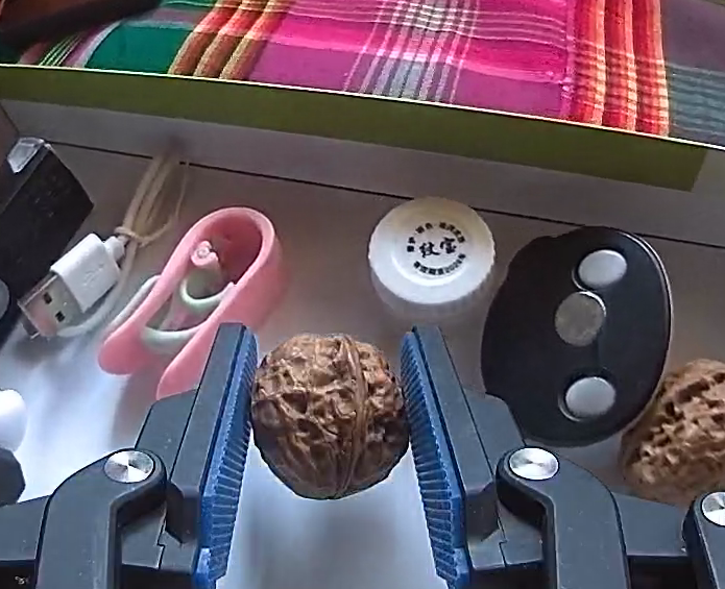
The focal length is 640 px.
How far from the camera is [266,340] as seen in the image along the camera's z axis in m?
0.149

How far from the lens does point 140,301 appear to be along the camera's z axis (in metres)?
0.139

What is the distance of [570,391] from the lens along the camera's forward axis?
0.393ft

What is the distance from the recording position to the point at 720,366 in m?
0.107

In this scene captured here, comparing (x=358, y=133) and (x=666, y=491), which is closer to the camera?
(x=666, y=491)

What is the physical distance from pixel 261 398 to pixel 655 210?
9.8cm

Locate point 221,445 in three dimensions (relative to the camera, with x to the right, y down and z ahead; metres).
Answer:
(-0.020, 0.022, 0.090)

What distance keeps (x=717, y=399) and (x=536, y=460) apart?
0.141ft

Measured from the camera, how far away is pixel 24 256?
15.2 cm

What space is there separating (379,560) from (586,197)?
0.092m

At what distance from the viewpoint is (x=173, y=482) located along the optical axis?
8.1cm

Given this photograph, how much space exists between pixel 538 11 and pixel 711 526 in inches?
6.84

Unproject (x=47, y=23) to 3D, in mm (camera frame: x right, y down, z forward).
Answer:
(-123, -102, 212)

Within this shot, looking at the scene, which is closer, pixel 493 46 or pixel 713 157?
pixel 713 157

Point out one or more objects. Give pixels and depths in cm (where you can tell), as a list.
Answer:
- black oval fob (578, 318): 12.1 cm
- walnut (698, 427): 10.1 cm
- USB cable (82, 281)
- pink clip (213, 287): 14.3 cm
- white cap (432, 255): 13.3 cm

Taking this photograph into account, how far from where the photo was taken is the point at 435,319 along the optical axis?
13.3 cm

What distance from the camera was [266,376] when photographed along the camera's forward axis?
111 millimetres

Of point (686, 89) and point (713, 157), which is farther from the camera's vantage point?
point (686, 89)
